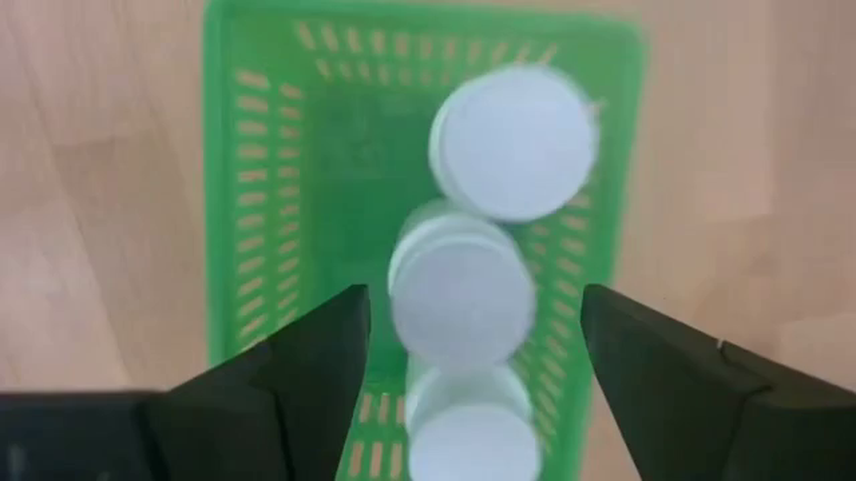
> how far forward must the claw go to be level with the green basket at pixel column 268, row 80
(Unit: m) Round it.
Roughly 0.07 m
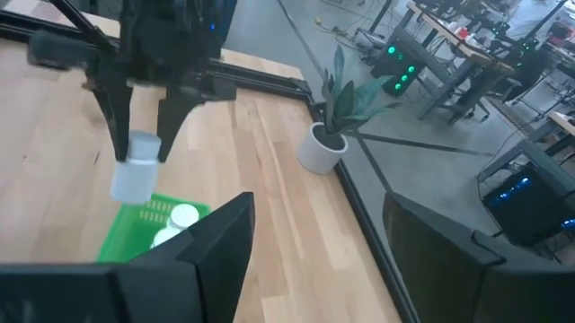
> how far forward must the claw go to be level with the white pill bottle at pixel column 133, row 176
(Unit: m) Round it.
Roughly 0.17 m
